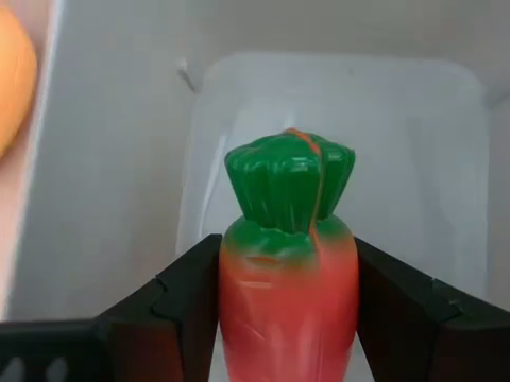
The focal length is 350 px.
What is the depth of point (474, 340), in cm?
5.2
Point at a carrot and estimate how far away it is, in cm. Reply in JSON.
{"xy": [287, 278], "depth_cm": 7.6}
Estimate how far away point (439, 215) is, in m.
0.13
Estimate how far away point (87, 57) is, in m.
0.08
